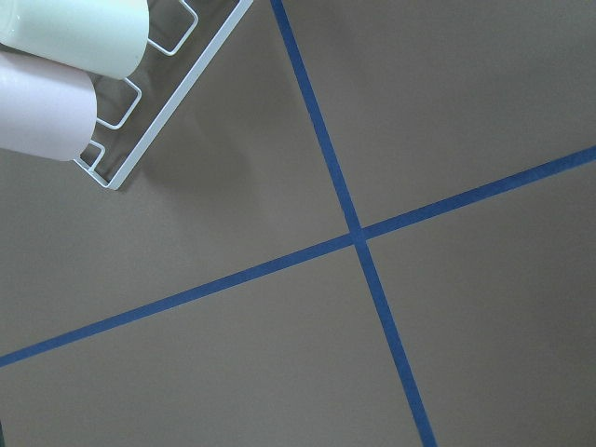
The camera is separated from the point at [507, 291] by thirty-two centimetres.
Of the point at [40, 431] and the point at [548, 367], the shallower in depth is the point at [548, 367].
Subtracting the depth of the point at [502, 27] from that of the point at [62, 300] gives nine centimetres.
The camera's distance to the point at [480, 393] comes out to thirty-two centimetres.
